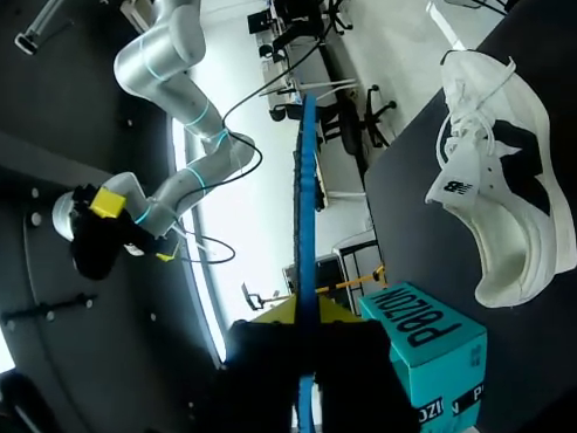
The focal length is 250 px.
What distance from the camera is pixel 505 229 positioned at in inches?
6.77

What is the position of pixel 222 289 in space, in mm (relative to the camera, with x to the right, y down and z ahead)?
(-931, 1030, 3299)

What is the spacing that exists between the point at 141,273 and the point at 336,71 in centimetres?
425.2

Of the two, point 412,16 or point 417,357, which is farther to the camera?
point 412,16

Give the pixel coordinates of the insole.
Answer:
[304,204]

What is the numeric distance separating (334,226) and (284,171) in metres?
1.000

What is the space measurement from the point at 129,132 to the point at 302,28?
2.982m

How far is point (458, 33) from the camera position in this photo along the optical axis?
786 mm

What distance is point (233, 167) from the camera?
628mm

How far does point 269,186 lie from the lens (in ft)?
10.871

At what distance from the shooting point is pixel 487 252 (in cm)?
18.6

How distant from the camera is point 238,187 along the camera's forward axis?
3.337 meters

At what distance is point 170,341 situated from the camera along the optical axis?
3065mm

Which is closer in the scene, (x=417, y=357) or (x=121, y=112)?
(x=417, y=357)

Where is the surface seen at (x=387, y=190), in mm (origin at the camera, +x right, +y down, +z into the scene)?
(297, -78, 694)

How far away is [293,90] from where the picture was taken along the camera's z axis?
112.93 inches

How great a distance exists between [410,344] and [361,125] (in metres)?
2.219

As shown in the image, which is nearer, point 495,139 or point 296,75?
point 495,139
